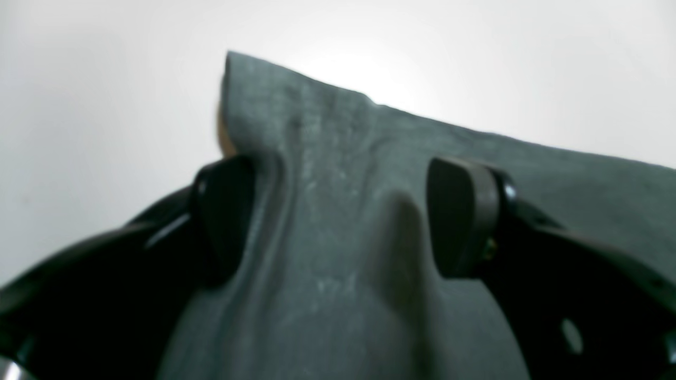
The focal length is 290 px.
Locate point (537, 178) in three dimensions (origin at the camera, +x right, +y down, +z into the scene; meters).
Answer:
(0.094, -0.007, 0.139)

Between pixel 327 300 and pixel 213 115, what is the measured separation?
0.092 metres

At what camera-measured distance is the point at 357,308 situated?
10.8cm

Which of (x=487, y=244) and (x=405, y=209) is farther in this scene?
(x=405, y=209)

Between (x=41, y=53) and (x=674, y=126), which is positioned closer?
(x=41, y=53)

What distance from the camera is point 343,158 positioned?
0.120 m

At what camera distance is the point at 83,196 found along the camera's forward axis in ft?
0.361

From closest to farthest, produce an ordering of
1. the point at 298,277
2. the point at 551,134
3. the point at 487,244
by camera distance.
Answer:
the point at 487,244, the point at 298,277, the point at 551,134

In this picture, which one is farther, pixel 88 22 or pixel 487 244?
pixel 88 22

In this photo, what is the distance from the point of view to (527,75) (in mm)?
168

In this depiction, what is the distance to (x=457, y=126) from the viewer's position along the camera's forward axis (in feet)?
0.484

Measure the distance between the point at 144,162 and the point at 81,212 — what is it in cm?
2.9

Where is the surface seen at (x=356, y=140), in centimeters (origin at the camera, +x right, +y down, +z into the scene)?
(0.5, -2.3, 12.3)

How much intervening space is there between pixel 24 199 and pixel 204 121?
72 millimetres

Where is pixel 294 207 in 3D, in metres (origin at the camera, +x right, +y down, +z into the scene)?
(-0.019, 0.005, 0.111)

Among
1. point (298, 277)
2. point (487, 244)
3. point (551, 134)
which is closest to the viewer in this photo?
point (487, 244)

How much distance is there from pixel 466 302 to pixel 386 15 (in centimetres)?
15.4

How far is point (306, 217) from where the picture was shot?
4.38 inches

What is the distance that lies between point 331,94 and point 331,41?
0.151ft

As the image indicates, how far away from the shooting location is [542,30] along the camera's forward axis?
180 mm

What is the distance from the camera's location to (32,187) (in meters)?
0.108

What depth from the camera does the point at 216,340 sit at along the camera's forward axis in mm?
97

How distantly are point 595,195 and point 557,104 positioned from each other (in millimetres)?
59
